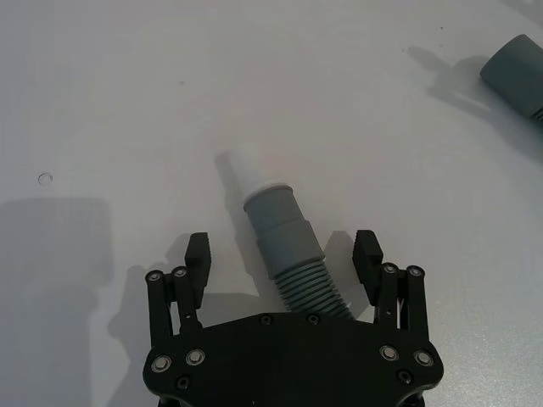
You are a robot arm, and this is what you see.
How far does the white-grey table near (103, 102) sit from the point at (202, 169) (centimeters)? 6.6 centimeters.
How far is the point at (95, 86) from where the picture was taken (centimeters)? 18.2 centimeters.
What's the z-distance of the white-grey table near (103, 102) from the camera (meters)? 0.179 meters.
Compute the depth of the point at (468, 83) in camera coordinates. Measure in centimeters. 21.0 centimeters.
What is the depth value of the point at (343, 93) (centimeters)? 19.9 centimeters.
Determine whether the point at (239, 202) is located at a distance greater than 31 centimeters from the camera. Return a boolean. False
